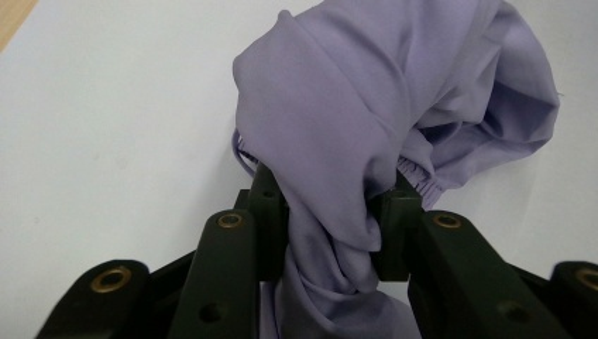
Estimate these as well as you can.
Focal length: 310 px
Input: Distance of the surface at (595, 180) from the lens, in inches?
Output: Approximately 6.7 inches
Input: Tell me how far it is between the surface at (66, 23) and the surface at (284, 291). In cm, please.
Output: Approximately 27.0 centimetres
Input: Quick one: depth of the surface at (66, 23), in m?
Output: Approximately 0.233 metres
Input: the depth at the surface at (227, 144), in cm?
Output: Approximately 19.5 centimetres
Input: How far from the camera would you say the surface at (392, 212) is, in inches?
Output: Approximately 3.2 inches
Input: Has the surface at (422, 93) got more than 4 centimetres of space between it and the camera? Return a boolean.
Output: True
